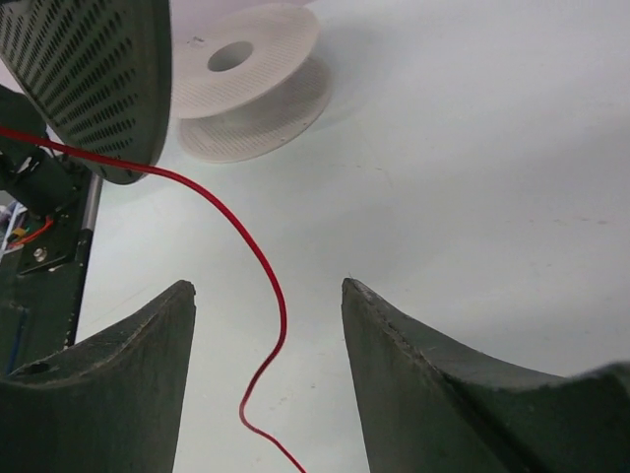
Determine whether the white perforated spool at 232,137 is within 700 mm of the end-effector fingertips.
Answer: yep
